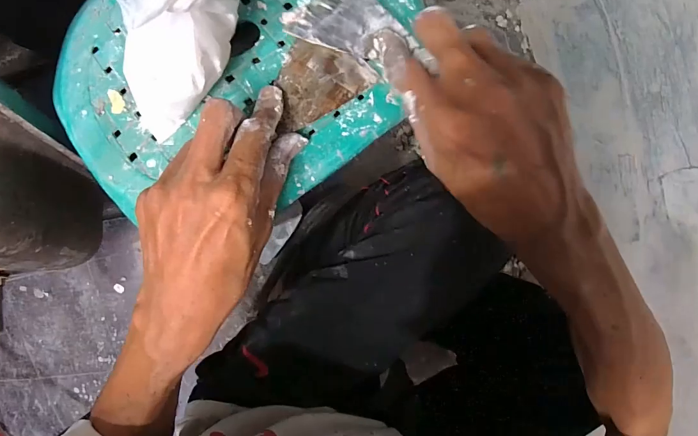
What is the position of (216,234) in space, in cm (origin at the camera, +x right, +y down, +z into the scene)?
(-7.3, 0.9, 21.0)

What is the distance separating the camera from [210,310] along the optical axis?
22.7cm

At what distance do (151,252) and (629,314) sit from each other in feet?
1.037

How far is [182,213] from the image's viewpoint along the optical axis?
208 mm

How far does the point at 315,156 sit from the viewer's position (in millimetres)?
289

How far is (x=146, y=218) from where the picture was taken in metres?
0.218

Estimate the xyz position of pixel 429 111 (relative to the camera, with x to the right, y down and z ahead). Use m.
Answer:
(0.042, -0.054, 0.196)

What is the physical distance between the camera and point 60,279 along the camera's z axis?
665 mm

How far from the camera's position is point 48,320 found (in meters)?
0.656

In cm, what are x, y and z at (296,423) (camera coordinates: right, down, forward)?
(-4.4, 18.5, 31.8)

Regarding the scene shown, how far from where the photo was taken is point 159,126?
25.8cm

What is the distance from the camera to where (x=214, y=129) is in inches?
8.36

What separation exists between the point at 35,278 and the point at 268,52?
76.1cm

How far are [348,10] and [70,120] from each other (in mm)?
231

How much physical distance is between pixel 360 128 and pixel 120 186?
187 millimetres

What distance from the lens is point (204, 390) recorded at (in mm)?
427

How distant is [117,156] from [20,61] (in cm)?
69.1
